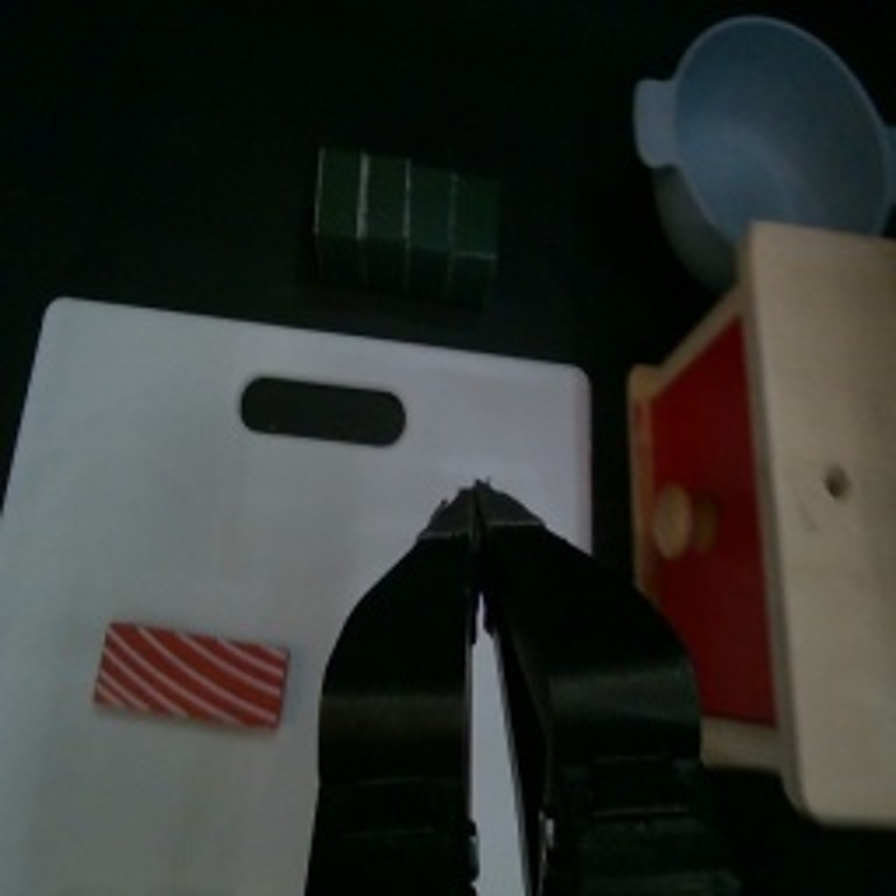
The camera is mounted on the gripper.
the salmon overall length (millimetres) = 72
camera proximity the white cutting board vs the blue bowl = white cutting board
